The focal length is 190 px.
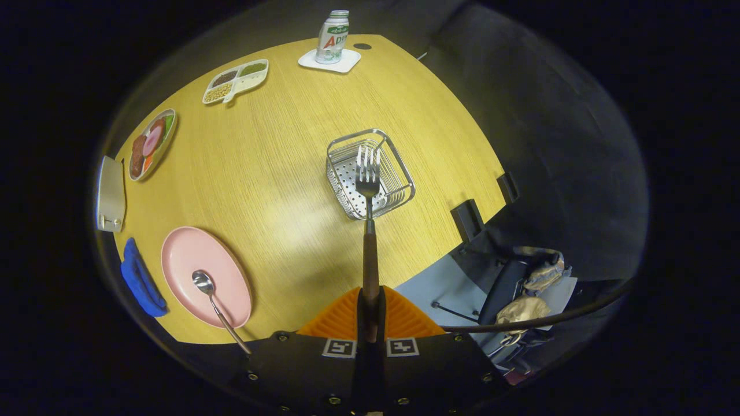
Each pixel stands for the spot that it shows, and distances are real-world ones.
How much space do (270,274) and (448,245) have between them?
315mm

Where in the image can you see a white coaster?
(347, 62)

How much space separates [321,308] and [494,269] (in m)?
1.735

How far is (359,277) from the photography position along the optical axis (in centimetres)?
27.8

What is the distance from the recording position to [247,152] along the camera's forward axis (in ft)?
0.816

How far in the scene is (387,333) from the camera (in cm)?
7.8

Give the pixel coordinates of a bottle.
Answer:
(333, 36)

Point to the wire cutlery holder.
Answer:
(348, 184)

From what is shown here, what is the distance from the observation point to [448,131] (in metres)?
0.372

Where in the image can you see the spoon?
[215, 303]

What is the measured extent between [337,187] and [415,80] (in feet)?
1.415

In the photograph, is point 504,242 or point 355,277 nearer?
point 355,277

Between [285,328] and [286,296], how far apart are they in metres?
0.079

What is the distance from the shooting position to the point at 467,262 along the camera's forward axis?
139.8 cm

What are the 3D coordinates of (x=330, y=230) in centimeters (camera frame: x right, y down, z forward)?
(-6.7, 3.5, 27.5)

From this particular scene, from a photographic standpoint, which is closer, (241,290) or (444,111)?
(241,290)

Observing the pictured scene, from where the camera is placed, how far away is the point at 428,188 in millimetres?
331

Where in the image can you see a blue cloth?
[139,279]

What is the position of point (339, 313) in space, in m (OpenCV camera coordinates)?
(-0.023, 0.074, 0.099)

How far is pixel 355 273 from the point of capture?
277 millimetres

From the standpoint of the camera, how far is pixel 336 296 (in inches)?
10.36

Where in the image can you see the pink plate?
[191,260]
